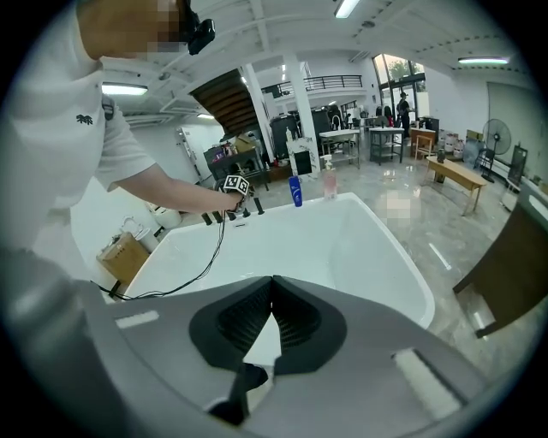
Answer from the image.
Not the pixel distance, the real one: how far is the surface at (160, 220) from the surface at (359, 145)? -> 4.59 m.
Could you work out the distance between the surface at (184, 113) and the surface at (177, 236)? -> 4.21 m.
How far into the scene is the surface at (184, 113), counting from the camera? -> 2.83 m.
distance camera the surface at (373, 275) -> 0.44 m.
